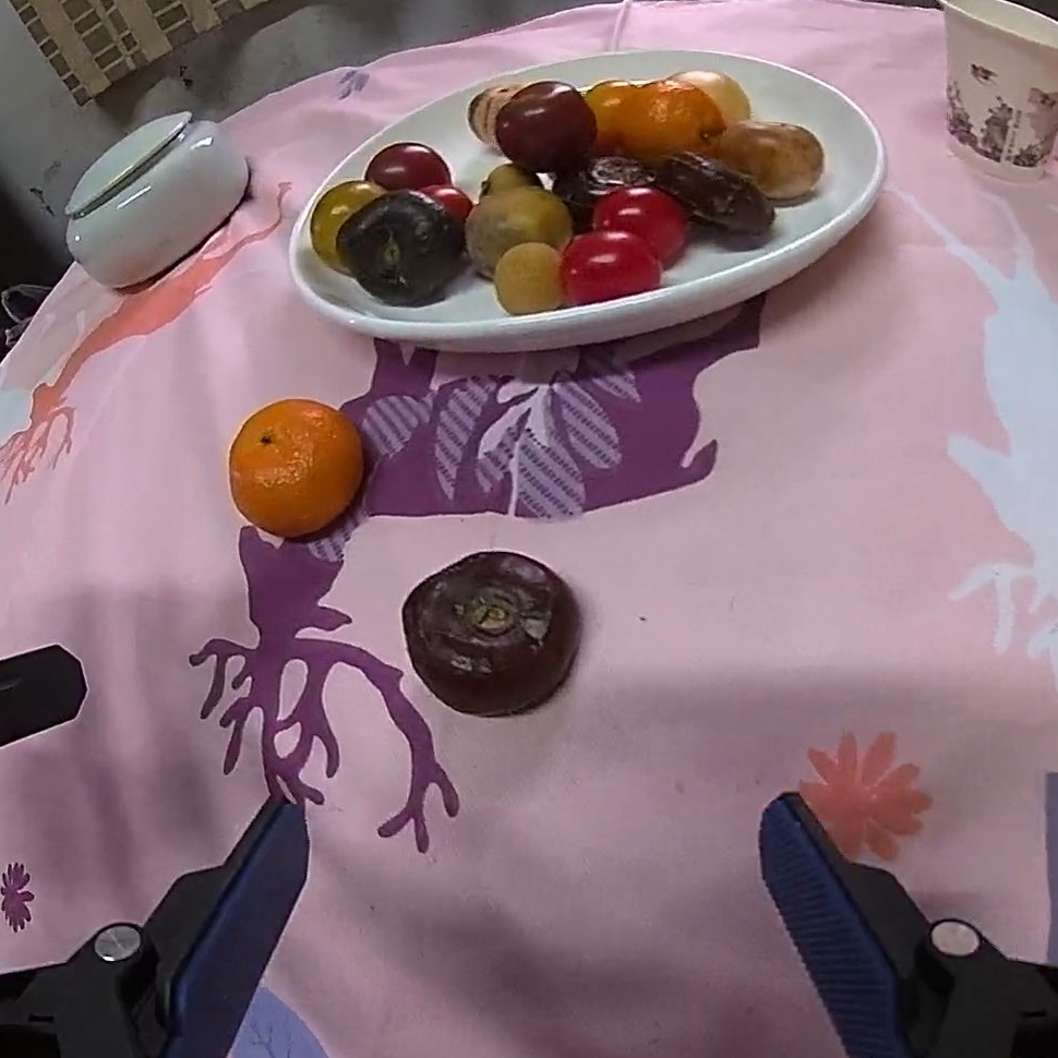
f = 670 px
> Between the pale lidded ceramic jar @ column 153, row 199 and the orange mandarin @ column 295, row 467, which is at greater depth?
The pale lidded ceramic jar sits farther back.
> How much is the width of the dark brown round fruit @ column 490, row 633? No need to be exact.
Best guess: 4 cm.
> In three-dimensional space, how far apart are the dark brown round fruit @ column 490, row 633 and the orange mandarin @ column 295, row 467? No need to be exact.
approx 9 cm
